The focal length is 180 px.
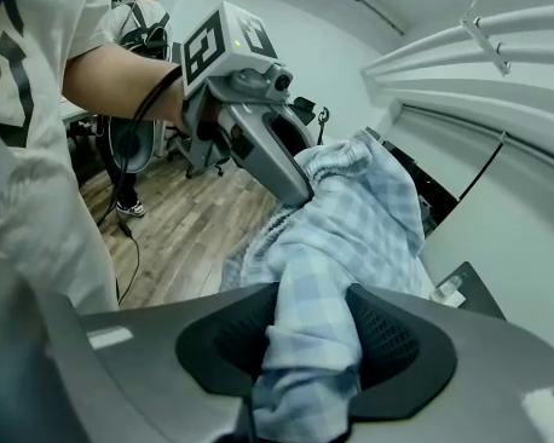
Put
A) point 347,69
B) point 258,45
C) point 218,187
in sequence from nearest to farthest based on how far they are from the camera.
point 258,45, point 218,187, point 347,69

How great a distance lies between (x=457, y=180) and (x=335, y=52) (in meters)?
3.01

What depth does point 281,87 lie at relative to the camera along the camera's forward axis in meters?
0.16

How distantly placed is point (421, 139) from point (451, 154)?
554mm

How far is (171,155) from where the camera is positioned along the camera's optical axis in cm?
209.6

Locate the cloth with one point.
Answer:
[311, 318]

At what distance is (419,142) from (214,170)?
251.7 cm

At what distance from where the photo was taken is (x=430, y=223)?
119.3cm

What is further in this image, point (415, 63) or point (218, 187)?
point (218, 187)

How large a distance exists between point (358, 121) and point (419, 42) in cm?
234.3

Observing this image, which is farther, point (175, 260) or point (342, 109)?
point (342, 109)

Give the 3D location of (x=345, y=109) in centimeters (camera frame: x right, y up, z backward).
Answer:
(121.1, 209.8, -285.2)

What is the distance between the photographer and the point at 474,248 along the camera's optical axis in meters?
0.76

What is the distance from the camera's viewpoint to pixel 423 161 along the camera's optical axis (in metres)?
1.42

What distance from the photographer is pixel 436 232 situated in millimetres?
1114

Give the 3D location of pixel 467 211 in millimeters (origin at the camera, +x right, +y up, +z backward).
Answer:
(1330, 31, -860)

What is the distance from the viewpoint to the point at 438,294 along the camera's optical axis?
2.228ft

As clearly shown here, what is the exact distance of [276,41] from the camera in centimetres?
234.2
